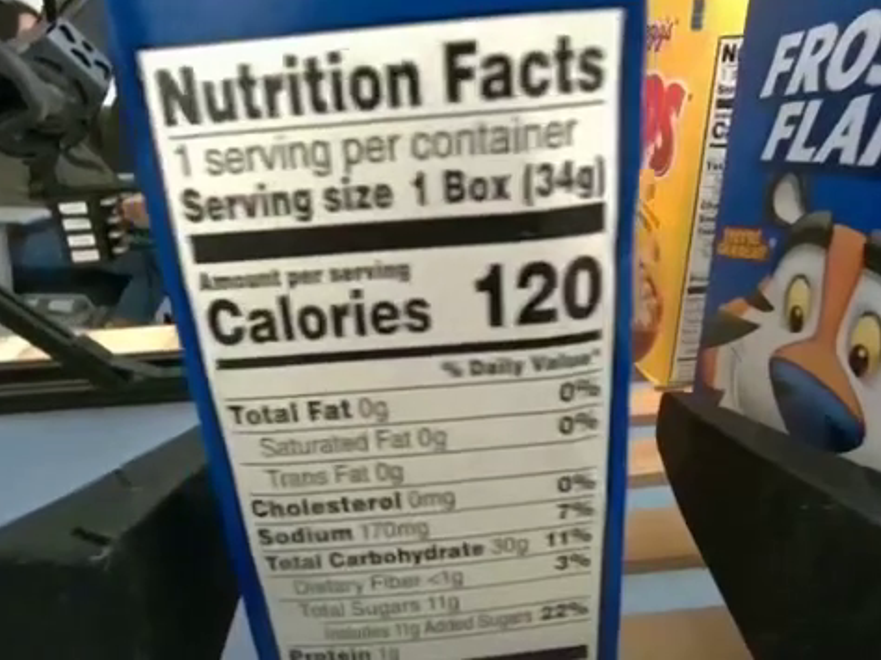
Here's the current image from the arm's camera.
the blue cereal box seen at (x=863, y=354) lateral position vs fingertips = 5.0 centimetres right
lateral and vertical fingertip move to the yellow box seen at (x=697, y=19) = 5.7 centimetres right, 7.3 centimetres up
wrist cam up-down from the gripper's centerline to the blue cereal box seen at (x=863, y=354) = 2.3 centimetres up
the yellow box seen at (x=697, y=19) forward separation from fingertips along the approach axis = 6.8 centimetres
